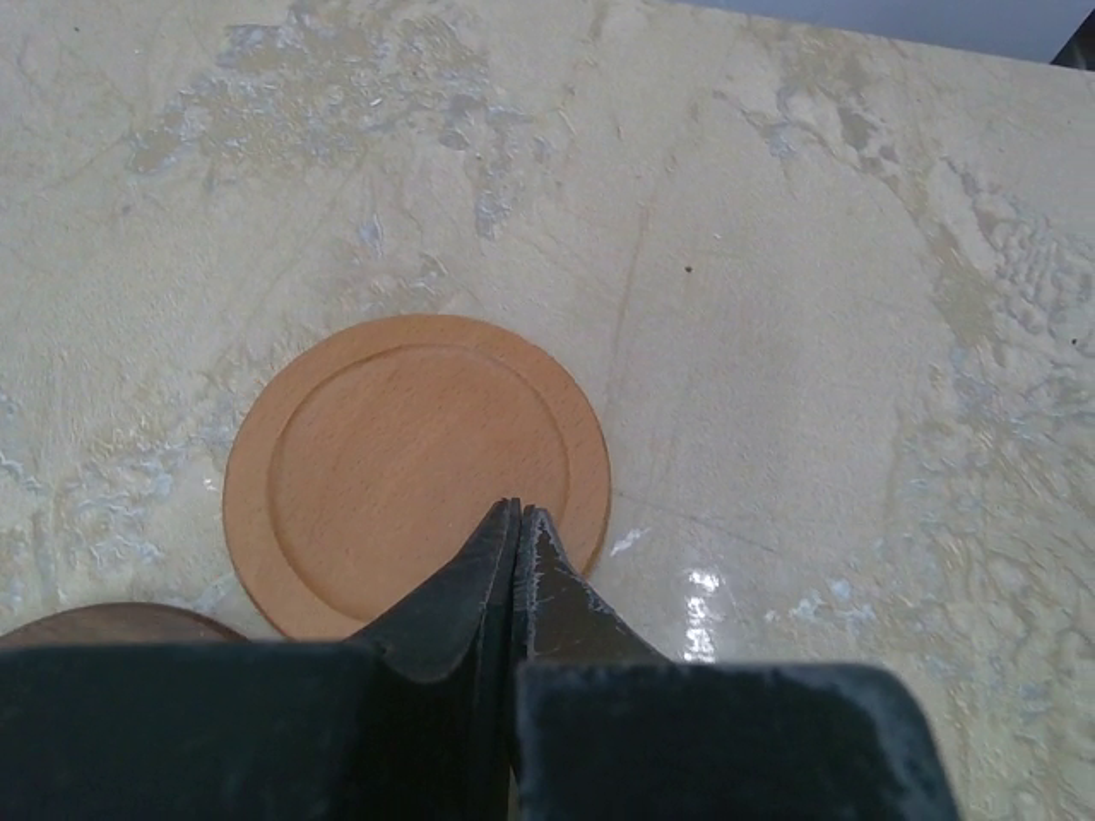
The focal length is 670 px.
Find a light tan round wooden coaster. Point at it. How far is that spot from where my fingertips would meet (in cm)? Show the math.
Where the fingertips would meet: at (521, 526), depth ~ 14.8 cm
Light tan round wooden coaster: at (378, 448), depth ~ 16.0 cm
Ahead = object depth - fingertip depth = 16.0 - 14.8 = 1.2 cm
Right of the fingertips ~ -3.5 cm
Down from the fingertips ~ -1.6 cm
Straight-line distance = sqrt(ahead**2 + right**2 + down**2) = sqrt(1.2**2 + (-3.5)**2 + (-1.6)**2) = 4.0 cm
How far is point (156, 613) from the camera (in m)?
0.141
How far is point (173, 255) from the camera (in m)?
0.187
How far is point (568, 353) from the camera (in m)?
0.183
